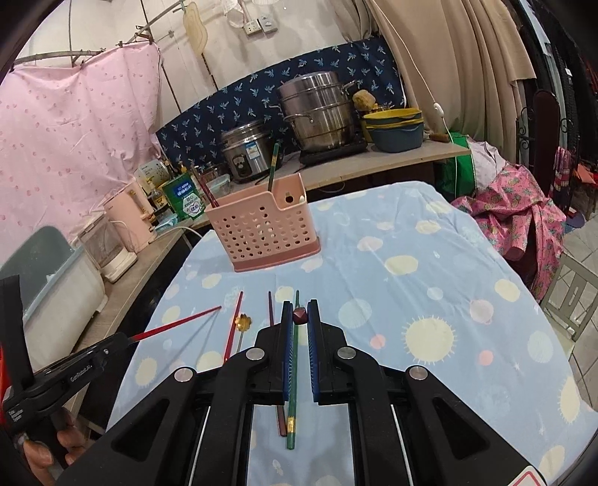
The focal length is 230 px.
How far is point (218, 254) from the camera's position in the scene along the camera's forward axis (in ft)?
1.829

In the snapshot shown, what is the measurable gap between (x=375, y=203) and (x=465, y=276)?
0.308 metres

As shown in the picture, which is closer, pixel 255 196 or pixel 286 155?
pixel 255 196

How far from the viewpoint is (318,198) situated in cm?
75.7

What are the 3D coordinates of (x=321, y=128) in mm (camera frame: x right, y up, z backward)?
(82, 469, -799)

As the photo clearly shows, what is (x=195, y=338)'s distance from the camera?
0.347 metres

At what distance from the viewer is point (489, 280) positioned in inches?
9.85

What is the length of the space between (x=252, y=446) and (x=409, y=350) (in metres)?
0.211

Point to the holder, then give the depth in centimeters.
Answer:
[264,232], 41.8 centimeters

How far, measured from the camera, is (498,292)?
0.230 m

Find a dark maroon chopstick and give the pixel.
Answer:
[300, 316]

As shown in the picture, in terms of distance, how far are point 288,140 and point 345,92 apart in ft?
1.650

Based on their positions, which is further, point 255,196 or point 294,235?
point 294,235

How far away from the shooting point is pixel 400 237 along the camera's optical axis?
39.5 cm

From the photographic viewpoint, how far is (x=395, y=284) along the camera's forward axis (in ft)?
1.030

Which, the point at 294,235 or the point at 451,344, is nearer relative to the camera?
the point at 451,344

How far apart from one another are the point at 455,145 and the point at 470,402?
86.2 centimetres

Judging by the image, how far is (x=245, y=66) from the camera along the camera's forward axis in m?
0.994

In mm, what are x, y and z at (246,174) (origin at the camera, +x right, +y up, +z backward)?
(-246, 345, -989)

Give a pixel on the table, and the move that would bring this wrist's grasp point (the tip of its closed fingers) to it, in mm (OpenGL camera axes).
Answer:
[411,280], offset (160, -6, -179)
